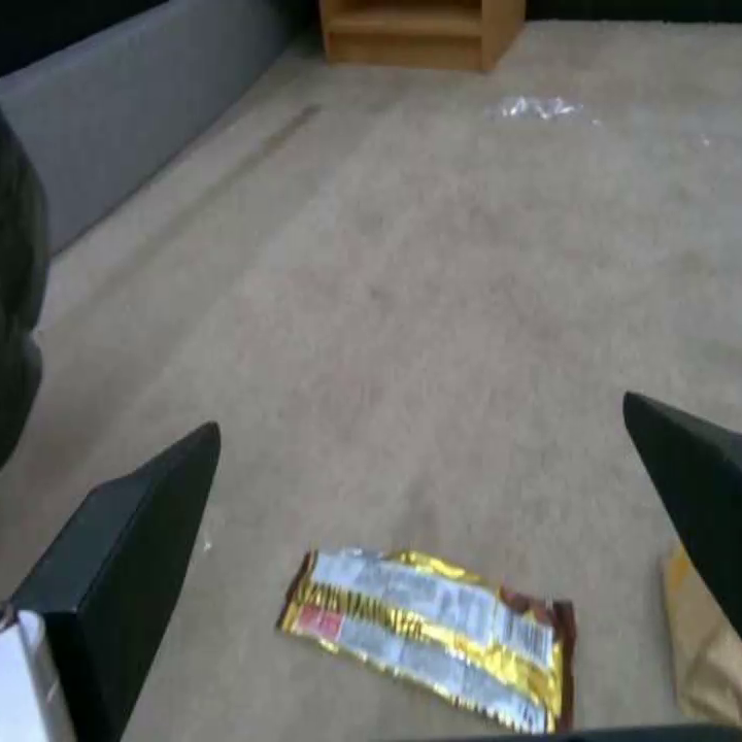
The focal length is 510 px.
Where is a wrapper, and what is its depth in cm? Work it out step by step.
Pixel: (426, 621)
Endpoints: (292, 582), (572, 677)
Size in the image = sqrt((572 - 292)^2 + (677 - 582)^2) = 296 px
Real size ≈ 20.2 cm
Distance from the camera = focal length * real size / size in the image = 510 * 20.2 / 296 = 34.8 cm
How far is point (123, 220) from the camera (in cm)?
79.6
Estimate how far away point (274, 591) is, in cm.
38.6
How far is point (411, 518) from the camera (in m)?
0.414
